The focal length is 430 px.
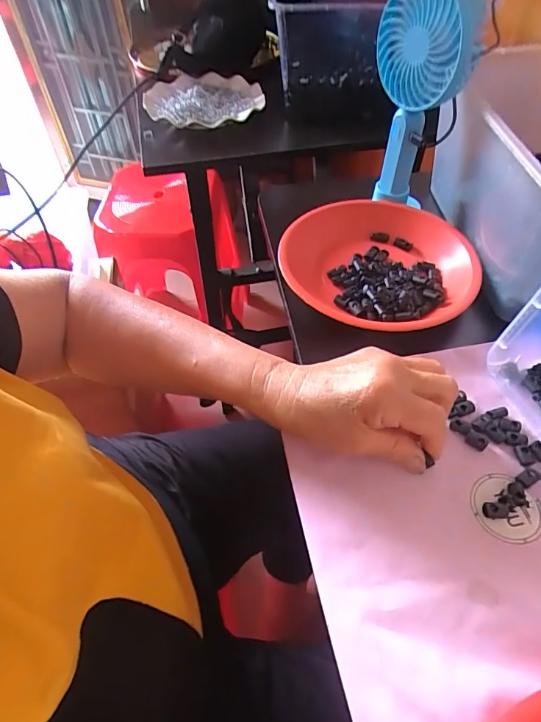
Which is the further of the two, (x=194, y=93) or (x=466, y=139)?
(x=194, y=93)

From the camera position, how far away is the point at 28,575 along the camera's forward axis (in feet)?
0.690

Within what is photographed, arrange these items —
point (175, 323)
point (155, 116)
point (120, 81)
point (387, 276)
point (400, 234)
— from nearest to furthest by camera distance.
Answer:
point (175, 323) → point (387, 276) → point (400, 234) → point (155, 116) → point (120, 81)

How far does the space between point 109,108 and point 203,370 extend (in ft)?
4.686

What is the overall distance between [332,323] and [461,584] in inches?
8.66

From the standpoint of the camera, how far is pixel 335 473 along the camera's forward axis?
1.039 ft

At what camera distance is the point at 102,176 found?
5.362 ft

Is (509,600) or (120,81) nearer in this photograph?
(509,600)

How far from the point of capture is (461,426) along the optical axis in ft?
1.101

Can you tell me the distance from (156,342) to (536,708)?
32.0 centimetres

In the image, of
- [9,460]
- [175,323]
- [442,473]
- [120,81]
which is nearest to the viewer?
[9,460]

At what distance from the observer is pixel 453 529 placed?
0.959 ft

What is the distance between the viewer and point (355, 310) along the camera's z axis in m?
0.406

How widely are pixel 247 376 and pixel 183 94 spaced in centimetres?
57.1

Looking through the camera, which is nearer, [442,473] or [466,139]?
[442,473]

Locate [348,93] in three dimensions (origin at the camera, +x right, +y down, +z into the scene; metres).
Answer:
(0.117, -0.404, 0.649)

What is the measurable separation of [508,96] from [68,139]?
147.9cm

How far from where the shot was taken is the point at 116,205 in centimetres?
101.2

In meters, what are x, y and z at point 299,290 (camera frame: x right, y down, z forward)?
(0.027, -0.066, 0.402)

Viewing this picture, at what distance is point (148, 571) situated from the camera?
0.297m

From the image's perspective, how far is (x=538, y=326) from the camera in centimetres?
34.1

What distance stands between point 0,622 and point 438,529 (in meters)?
0.255

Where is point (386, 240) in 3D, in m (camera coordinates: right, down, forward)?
(0.130, -0.135, 0.483)
